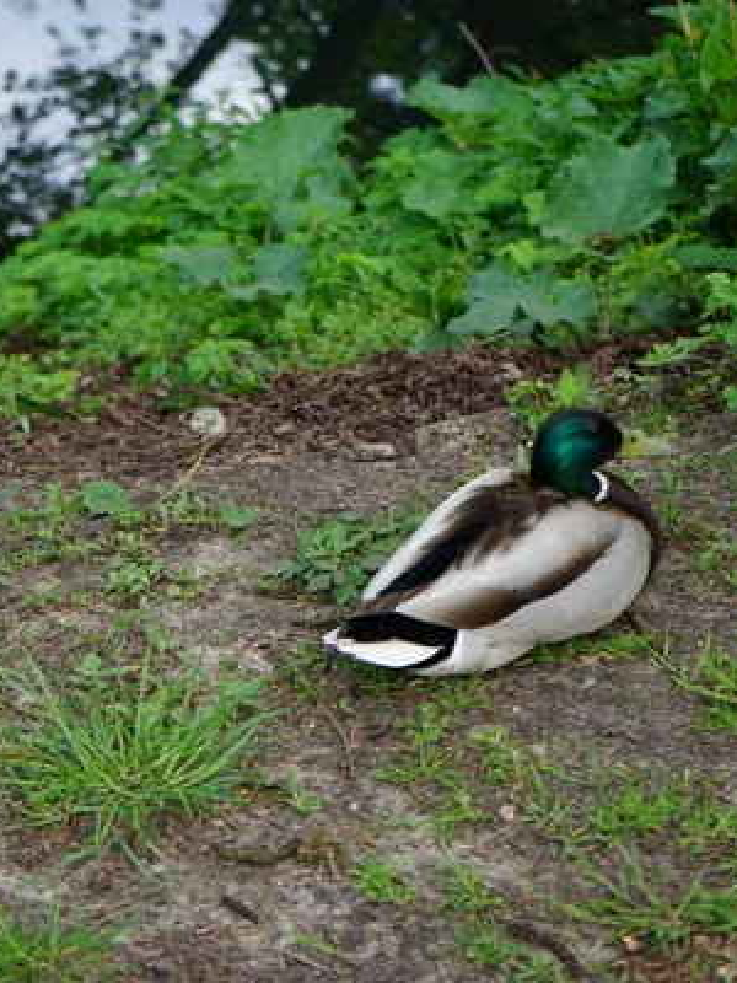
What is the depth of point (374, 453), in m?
5.402
